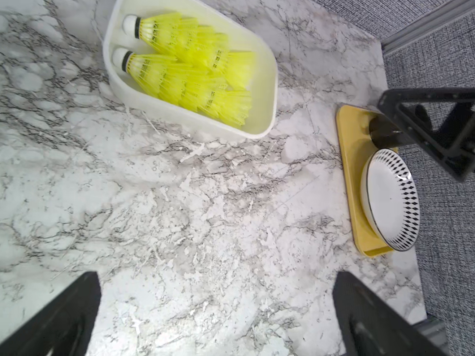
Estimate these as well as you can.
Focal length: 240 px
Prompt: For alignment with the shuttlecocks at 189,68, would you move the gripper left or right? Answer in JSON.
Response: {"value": "left"}

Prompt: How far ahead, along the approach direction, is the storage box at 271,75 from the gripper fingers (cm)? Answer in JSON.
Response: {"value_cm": 32.1}

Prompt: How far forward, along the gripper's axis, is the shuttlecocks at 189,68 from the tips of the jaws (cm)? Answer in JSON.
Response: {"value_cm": 28.1}

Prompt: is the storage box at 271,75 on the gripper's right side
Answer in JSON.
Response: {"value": true}

